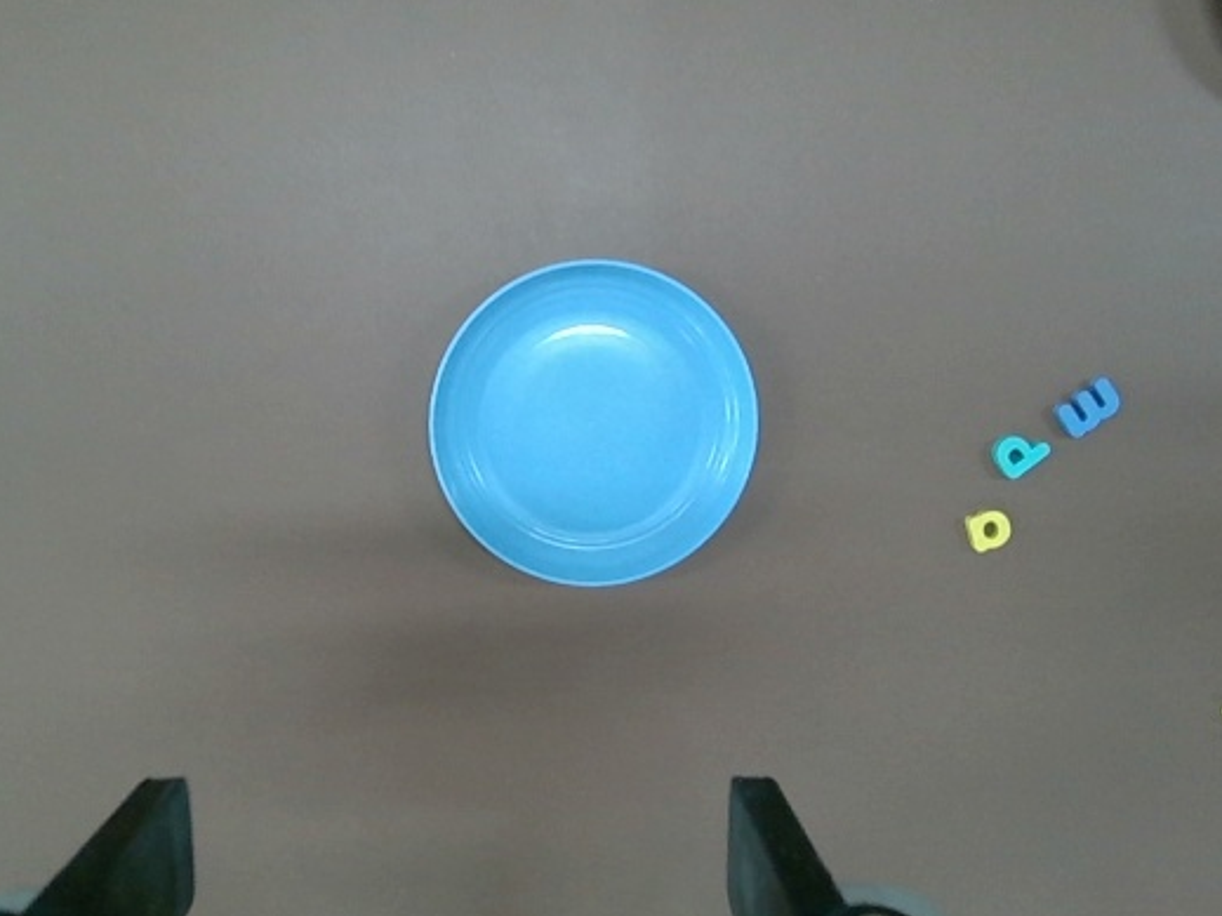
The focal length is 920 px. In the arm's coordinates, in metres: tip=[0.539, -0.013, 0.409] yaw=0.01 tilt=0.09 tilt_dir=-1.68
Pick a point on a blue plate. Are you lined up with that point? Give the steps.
Blue plate: at (594, 408)
Spot straight below the gripper: (510, 437)
Error right in the picture ≈ 0.052 m
Error up in the picture ≈ 0.016 m
Picture right, in the arm's axes = (cos(yaw), sin(yaw)) = (cos(0.01), sin(0.01)) = (1.000, 0.010)
Picture up, in the arm's axes = (-sin(yaw), cos(yaw)) = (-0.010, 1.000)
Move = error right * picture right + error up * picture up = 0.052 * (1.000, 0.010) + 0.016 * (-0.010, 1.000) = (0.052, 0.017) m
Goal = tip + move = (0.539, -0.013) + (0.052, 0.017) = (0.591, 0.004) m
Distance to move = sqrt(0.052^2 + 0.017^2) = 0.055 m
Lined up (within 0.02 m)? 0.055 >= 0.02, so no
